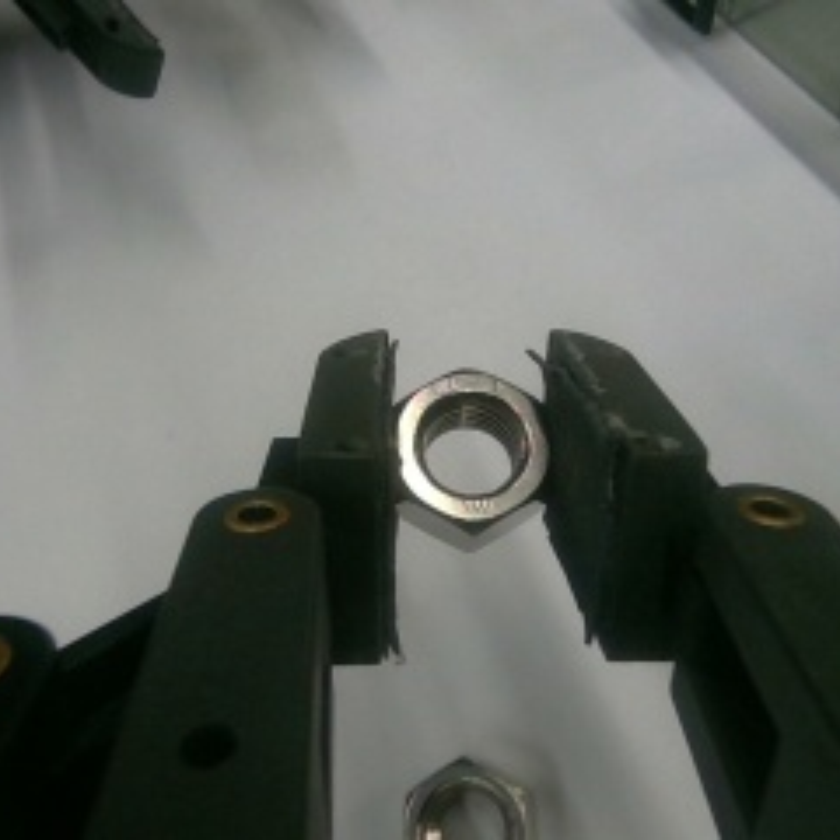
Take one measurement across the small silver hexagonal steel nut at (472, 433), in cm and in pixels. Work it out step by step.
Physical span: about 2.1 cm
Endpoints: (472, 372), (472, 547)
Span in pixels = 547 - 372 = 175 px
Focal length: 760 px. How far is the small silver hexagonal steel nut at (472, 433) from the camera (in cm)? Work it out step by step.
Depth = focal length * physical span / span in pixels = 760 * 2.1 / 175 = 9.1 cm
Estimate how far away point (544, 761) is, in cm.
13.4
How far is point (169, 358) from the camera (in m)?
0.200
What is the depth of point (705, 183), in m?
0.183
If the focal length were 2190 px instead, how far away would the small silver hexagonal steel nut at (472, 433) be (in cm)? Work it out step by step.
Depth = focal length * physical span / span in pixels = 2190 * 2.1 / 175 = 26.3 cm
